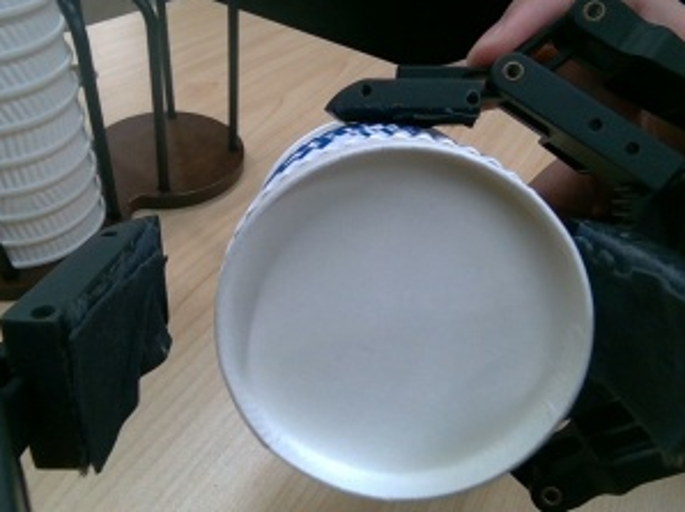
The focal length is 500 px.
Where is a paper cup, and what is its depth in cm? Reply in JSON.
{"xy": [403, 299], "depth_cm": 7.3}
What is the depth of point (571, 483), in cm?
11.5
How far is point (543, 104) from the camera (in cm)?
11.0
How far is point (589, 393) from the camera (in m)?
0.115
